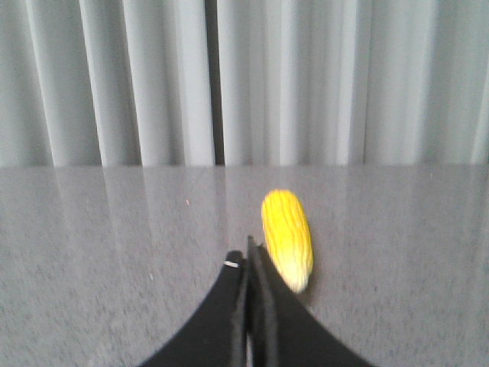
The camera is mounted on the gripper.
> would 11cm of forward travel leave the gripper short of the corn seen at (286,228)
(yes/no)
yes
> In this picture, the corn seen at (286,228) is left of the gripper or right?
right
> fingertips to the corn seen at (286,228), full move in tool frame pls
4.0cm to the right, 11.7cm down, 24.5cm forward
